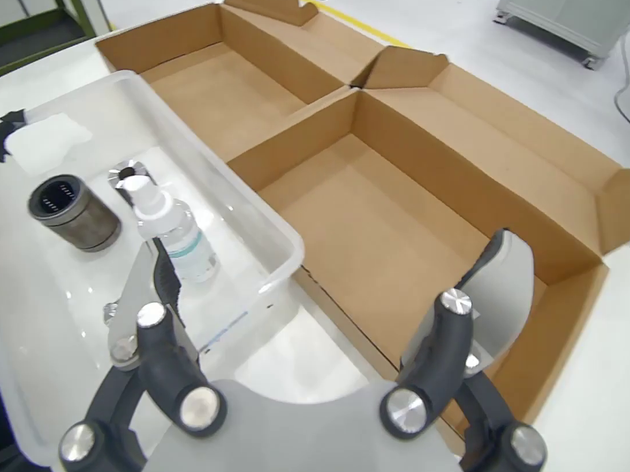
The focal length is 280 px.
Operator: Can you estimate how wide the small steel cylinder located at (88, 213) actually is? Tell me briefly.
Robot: The real width of the small steel cylinder located at (88, 213) is roughly 2.0 in.
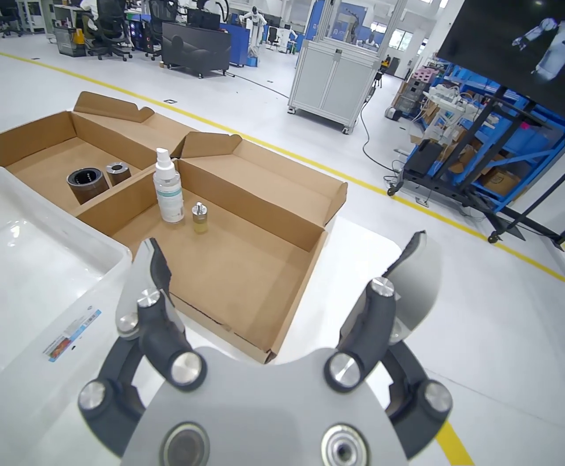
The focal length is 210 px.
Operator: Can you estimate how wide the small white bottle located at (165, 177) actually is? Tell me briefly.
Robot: The real width of the small white bottle located at (165, 177) is roughly 1.5 in.
